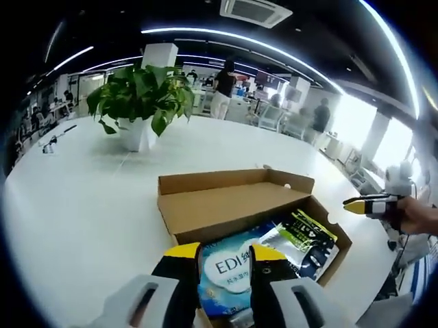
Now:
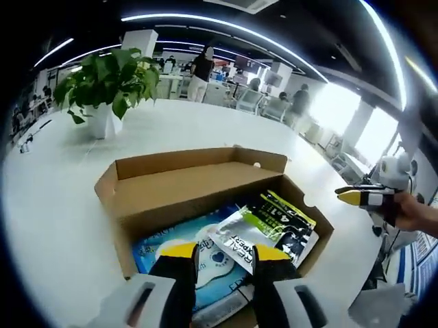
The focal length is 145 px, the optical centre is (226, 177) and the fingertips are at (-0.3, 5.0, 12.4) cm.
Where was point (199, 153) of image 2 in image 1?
[236, 174]
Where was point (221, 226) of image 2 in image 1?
[261, 241]
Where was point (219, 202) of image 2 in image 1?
[259, 219]
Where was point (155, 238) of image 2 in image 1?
[204, 250]
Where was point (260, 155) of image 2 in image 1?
[290, 177]
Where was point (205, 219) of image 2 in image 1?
[248, 234]
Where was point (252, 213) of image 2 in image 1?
[286, 229]
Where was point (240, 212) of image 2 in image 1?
[276, 229]
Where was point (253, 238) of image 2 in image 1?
[287, 250]
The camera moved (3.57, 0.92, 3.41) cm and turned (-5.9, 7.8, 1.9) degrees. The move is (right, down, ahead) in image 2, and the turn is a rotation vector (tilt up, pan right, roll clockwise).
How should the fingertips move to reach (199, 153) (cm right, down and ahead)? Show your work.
Same point in image 1: (236, 174)
Lens distortion: small
Corrected for the turn = (236, 174) rotated by (5.9, -7.8, -1.9) degrees = (216, 159)
Disparity in x = 216 - 199 = 17 px
Pixels from centre = 216 - 226 = -10 px
Depth = (focal length * move right - pixels from centre * move ahead) / disparity = (145 * 3.57 - (-10) * 3.41) / 17 = (517.65 - (-34.1)) / 17 = 551.75 / 17 = 32.5 cm
Right of the camera ≈ -6.2 cm
Down from the camera ≈ -5.6 cm
Offset = (right, down, depth) - fingertips = (-6.2, -5.6, 32.5) - (-0.3, 5.0, 12.4) = (-5.9, -10.6, 20.1) cm
Between the fingers? no
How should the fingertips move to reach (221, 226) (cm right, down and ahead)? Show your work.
Same point in image 1: (261, 241)
Lens distortion: too large to triangulate
Estimated depth ≈ 18.5 cm
Right of the camera ≈ -0.7 cm
Down from the camera ≈ 6.5 cm
Offset = (right, down, depth) - fingertips = (-0.7, 6.5, 18.5) - (-0.3, 5.0, 12.4) = (-0.4, 1.5, 6.1) cm
Between the fingers? no
